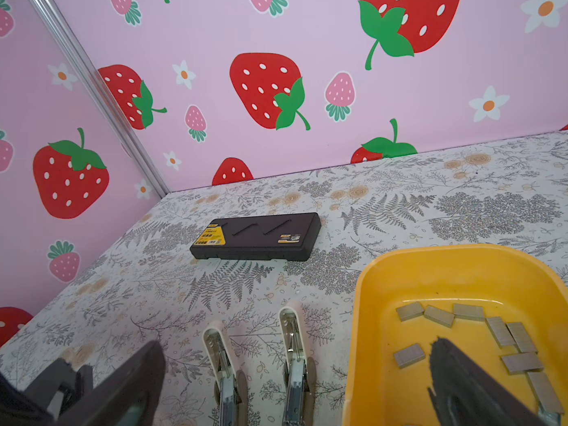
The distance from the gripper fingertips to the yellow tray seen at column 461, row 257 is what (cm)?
24.6
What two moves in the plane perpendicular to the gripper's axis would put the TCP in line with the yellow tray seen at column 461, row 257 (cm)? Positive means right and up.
16.8, -8.5
